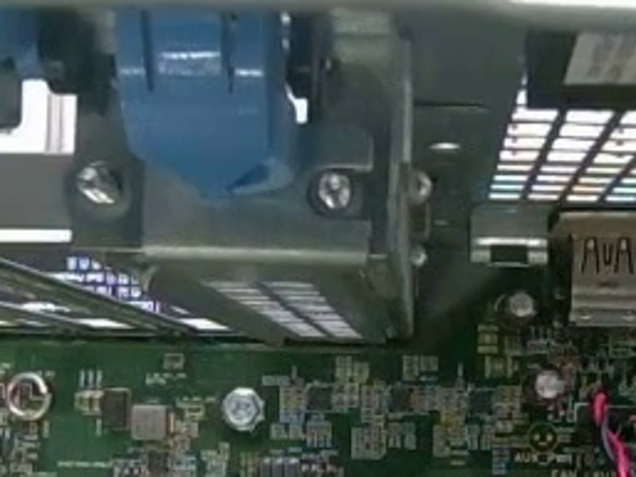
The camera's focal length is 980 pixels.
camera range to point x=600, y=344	0.19 metres
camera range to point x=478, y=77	0.10 metres
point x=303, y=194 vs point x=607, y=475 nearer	Point x=303, y=194
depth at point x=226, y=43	0.07 metres
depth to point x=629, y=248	0.17 metres
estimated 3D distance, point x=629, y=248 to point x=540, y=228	0.02 metres
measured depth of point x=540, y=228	0.16 metres
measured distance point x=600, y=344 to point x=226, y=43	0.13 metres
